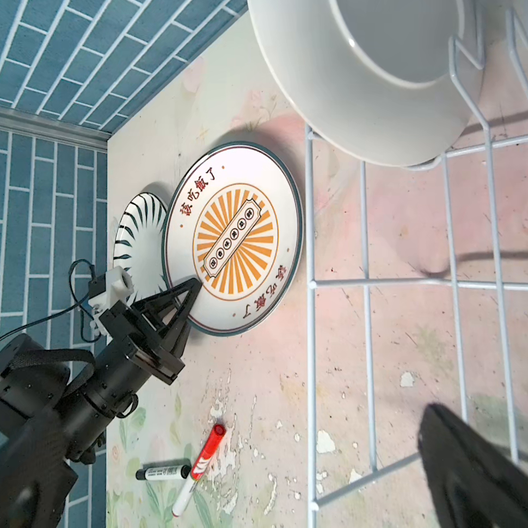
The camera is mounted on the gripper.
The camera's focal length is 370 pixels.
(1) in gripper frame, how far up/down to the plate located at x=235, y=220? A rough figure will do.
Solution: Move the gripper 11 centimeters down.
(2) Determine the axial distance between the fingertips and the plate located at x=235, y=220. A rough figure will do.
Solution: Close to 32 centimeters.
